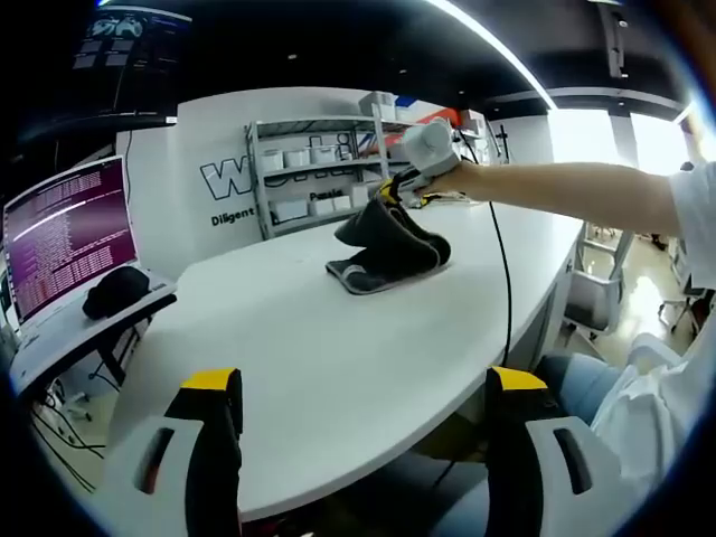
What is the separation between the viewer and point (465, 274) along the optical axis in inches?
16.15

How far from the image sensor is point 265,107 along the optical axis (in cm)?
235.2

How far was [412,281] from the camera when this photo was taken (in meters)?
0.424

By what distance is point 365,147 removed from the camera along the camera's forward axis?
10.608ft

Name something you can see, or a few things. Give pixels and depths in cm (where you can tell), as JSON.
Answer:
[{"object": "dark grey towel", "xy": [386, 255], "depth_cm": 47.1}, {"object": "white table", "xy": [336, 358], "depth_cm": 25.5}, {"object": "chair", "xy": [593, 297]}, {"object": "purple-screen monitor", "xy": [67, 235]}]

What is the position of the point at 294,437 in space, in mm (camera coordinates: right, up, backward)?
(-56, -141, -154)

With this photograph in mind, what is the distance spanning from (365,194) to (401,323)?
9.381 ft

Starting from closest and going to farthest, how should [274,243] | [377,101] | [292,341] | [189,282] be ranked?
[292,341]
[189,282]
[274,243]
[377,101]

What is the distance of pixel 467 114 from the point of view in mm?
4230

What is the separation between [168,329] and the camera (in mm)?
351

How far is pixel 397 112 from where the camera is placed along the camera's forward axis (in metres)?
2.814

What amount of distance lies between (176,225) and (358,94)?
10.520ft

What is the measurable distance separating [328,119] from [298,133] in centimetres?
57.1

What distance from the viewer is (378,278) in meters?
0.431

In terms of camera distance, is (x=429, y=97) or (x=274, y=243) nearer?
(x=274, y=243)

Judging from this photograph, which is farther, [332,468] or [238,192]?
[238,192]

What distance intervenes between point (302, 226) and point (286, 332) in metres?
2.660

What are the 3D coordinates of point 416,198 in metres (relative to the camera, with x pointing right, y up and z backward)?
(0.086, 0.110, -0.356)
